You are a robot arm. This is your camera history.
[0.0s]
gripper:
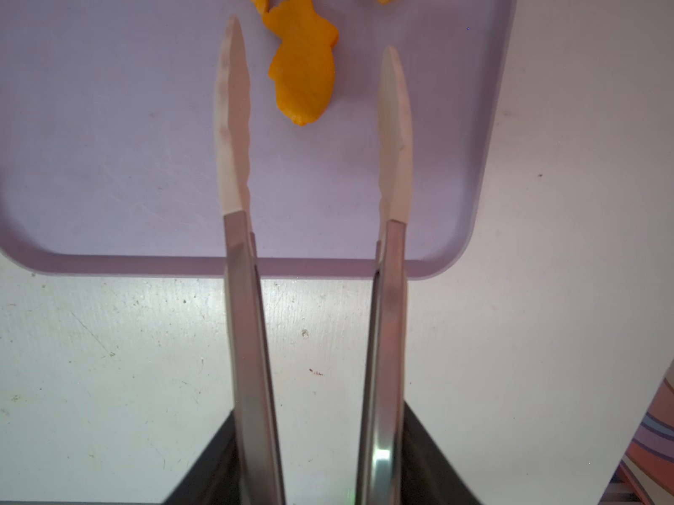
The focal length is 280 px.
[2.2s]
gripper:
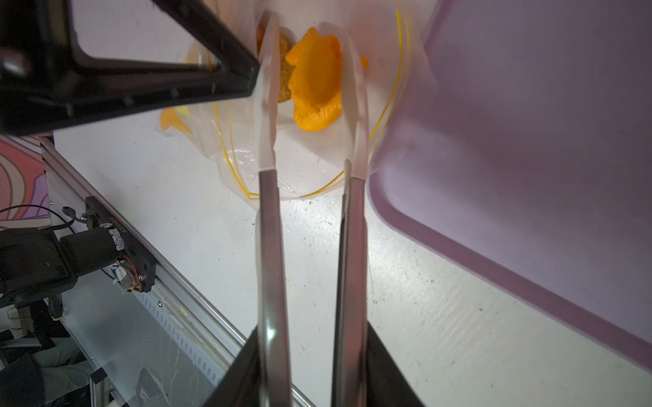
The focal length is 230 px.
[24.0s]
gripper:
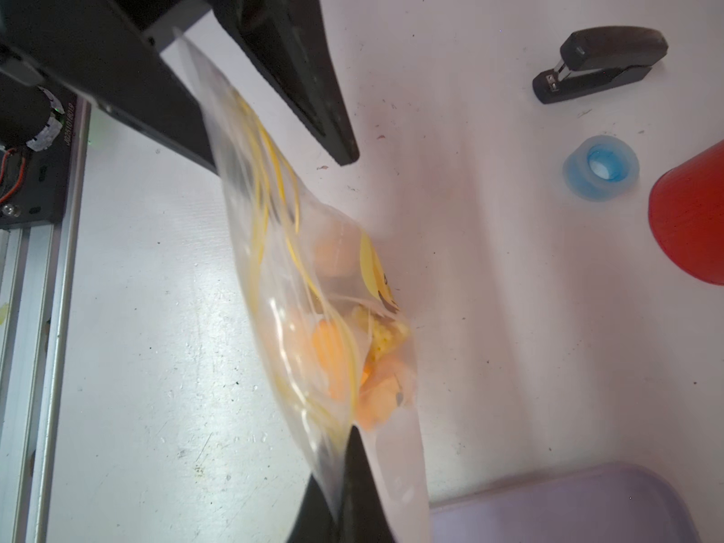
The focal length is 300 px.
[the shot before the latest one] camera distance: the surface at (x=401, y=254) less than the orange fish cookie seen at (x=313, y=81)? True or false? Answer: false
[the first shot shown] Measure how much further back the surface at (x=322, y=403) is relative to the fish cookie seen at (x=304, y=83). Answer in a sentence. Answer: The surface at (x=322, y=403) is 3.8 inches farther back.
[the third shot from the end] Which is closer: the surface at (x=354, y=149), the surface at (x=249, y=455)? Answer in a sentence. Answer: It's the surface at (x=249, y=455).
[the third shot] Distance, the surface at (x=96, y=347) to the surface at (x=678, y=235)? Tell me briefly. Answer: Straight line: 19.5 inches.
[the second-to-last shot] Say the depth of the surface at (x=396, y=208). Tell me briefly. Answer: Maybe 6.9 inches.
